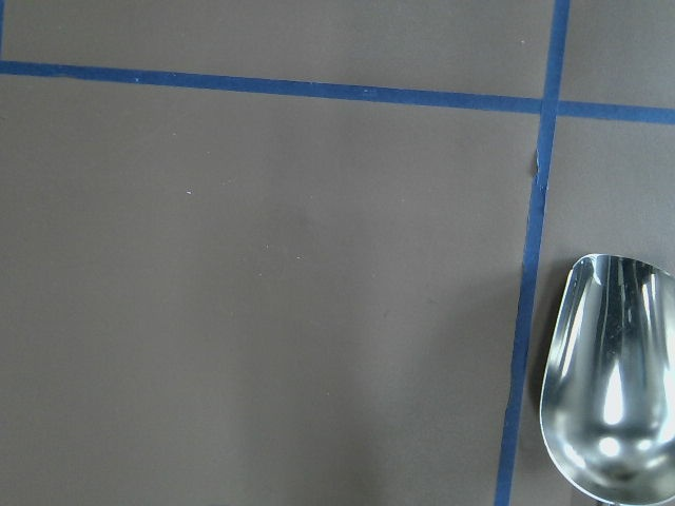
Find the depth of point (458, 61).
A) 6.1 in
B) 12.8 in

B

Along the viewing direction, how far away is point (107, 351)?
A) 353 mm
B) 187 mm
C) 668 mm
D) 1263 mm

A

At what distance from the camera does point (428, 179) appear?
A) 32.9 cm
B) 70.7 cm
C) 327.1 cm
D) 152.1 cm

A

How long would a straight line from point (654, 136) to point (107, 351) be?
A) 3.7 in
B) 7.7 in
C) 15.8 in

C

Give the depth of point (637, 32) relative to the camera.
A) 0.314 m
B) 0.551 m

A

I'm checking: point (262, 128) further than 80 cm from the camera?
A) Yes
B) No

B

